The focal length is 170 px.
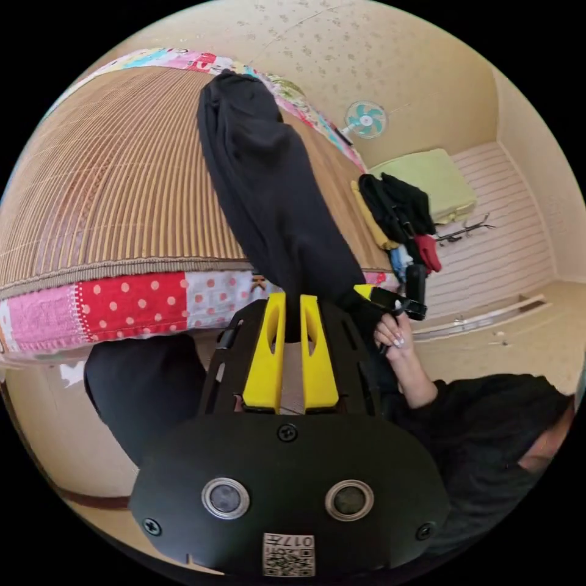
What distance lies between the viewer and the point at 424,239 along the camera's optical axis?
0.766 metres

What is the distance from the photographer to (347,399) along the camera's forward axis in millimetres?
62

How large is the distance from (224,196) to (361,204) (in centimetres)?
74.3

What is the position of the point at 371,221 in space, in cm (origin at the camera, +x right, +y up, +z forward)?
(36.1, 37.7, 74.2)

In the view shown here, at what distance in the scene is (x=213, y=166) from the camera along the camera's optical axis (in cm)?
20.9

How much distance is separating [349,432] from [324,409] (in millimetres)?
16

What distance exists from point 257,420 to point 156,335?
0.726 ft

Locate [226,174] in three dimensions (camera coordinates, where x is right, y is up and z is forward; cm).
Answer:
(-11.2, 19.5, 21.4)

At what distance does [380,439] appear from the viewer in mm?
43

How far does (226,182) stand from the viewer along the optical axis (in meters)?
0.217

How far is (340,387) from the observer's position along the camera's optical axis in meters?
0.066

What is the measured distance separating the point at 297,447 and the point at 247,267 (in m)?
0.237

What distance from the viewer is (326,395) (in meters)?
0.064

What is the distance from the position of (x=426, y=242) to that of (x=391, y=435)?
1.068m

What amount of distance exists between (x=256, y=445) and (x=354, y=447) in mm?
32

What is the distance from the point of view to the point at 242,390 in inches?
2.49

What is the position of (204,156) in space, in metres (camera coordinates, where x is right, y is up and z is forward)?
(-0.164, 0.251, 0.212)

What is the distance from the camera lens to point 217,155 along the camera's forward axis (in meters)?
0.205
